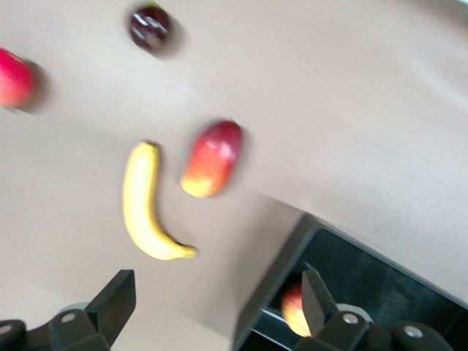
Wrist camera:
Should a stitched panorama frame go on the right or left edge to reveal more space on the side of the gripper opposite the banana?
Right.

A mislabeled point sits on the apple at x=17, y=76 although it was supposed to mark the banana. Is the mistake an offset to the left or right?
Left.

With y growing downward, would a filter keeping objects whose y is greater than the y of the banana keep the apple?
No.

